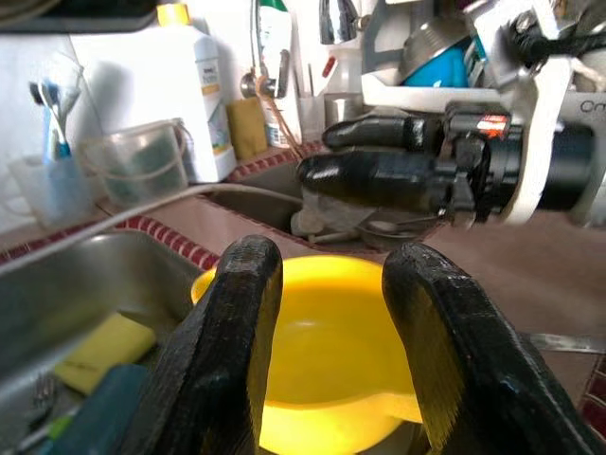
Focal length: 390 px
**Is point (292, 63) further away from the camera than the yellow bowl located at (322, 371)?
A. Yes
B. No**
A

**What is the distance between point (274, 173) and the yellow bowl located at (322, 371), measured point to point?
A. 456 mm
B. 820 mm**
A

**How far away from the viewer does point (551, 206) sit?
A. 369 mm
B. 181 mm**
B

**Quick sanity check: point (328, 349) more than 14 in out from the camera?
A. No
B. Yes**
A

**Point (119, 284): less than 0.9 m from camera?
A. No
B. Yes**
B

